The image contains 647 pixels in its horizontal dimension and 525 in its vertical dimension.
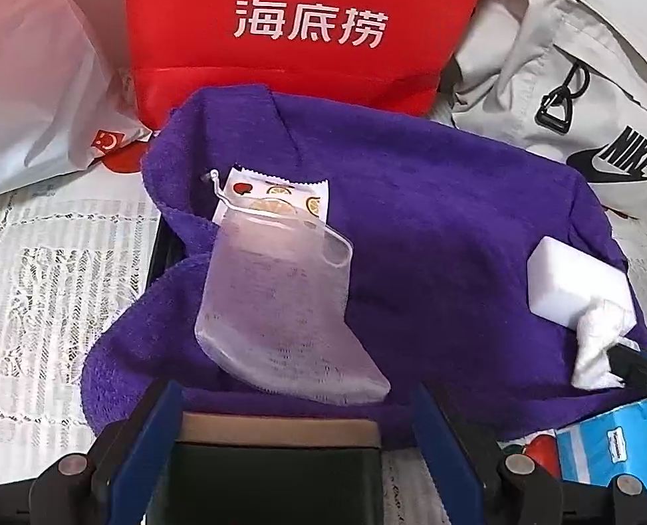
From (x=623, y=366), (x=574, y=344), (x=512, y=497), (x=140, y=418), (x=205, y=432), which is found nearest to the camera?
(x=512, y=497)

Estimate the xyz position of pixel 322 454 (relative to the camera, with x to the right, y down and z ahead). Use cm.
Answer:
(0.0, 6.1, 12.1)

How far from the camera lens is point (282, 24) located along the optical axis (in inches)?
8.62

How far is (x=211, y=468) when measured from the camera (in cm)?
11.0

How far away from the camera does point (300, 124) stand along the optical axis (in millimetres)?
263

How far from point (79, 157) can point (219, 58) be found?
0.361 ft

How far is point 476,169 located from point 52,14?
30.9cm

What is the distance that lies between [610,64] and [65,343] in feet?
1.39

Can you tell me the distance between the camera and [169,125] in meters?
0.22

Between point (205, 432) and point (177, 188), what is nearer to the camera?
point (205, 432)

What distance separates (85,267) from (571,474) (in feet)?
1.01

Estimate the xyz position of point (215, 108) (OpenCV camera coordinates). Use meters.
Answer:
(-0.067, -0.099, 0.242)

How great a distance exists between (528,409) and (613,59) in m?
0.28

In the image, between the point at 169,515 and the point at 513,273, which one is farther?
the point at 513,273

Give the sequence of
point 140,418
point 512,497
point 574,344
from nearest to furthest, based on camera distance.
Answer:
point 512,497 < point 140,418 < point 574,344

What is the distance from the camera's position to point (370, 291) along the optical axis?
0.23 metres

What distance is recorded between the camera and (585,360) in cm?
20.8

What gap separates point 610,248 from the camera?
0.27 m

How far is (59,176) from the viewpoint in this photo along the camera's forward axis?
0.739 ft

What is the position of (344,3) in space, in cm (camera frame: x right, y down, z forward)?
(1.5, -15.8, 21.4)

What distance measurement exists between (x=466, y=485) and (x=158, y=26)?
26.4 cm

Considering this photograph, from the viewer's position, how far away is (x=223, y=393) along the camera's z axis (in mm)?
140

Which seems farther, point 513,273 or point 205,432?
point 513,273
